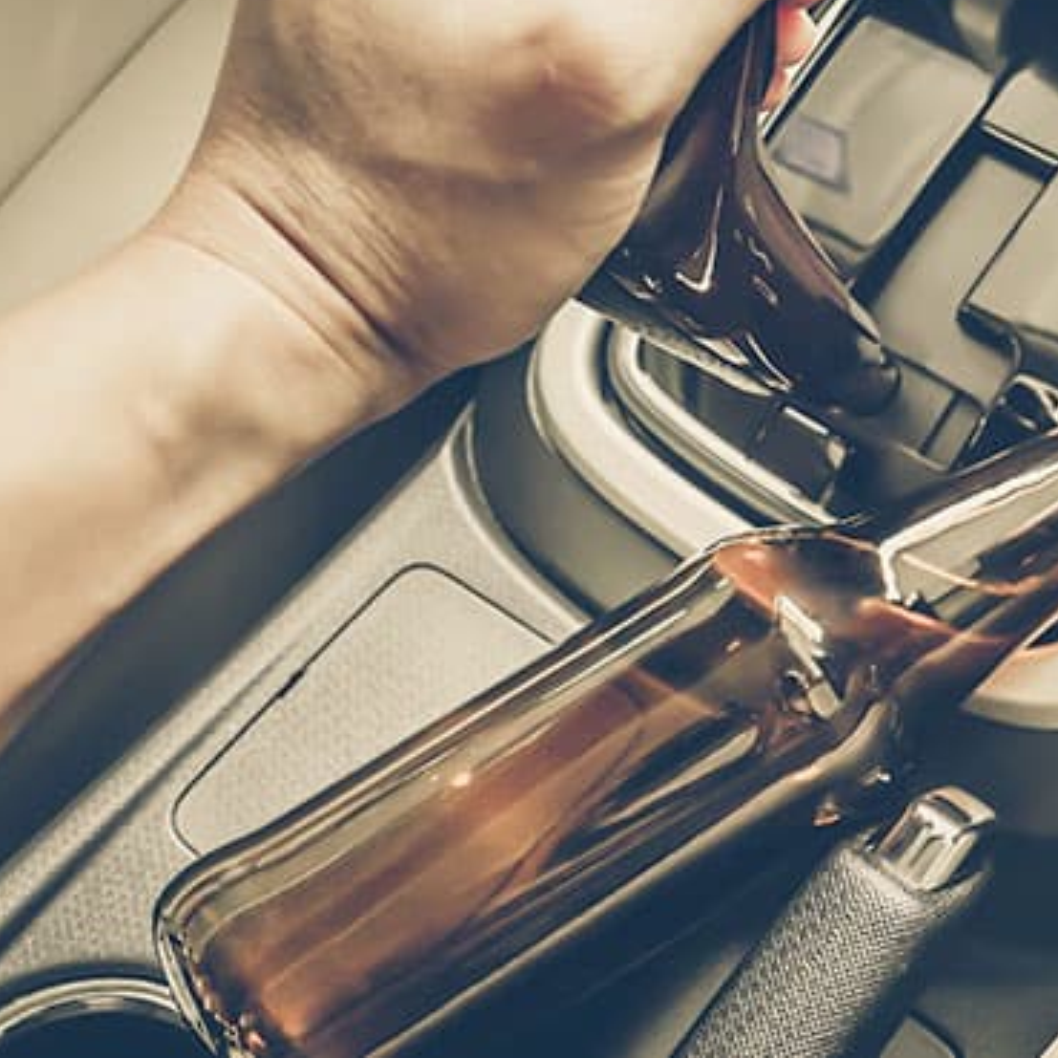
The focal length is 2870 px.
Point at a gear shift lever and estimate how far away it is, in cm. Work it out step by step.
Position in the image: (741, 256)
Endpoints: (683, 110), (807, 399)
Size in pixels = √((807 - 683)² + (399 - 110)²) = 314 px
Actual size ≈ 7.0 cm
Depth = focal length · actual size / size in pixels = 2870 · 7.0 / 314 = 64.0 cm
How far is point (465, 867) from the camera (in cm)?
56.9
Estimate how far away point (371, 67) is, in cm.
55.3
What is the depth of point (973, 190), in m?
0.71
